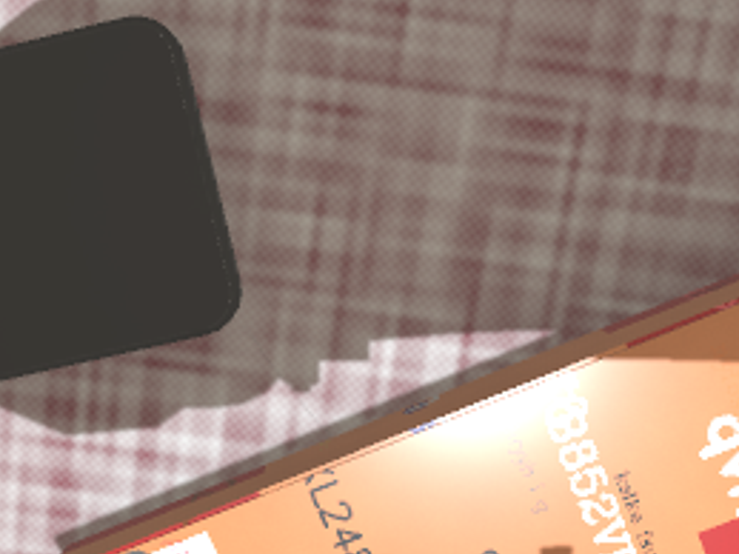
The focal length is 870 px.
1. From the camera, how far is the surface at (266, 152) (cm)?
20.4
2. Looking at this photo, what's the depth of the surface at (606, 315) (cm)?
21.0
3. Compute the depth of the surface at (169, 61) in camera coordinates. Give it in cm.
19.3
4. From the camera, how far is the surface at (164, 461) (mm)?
210
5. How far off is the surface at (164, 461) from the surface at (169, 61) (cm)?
9.4
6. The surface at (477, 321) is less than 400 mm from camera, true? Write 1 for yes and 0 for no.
1
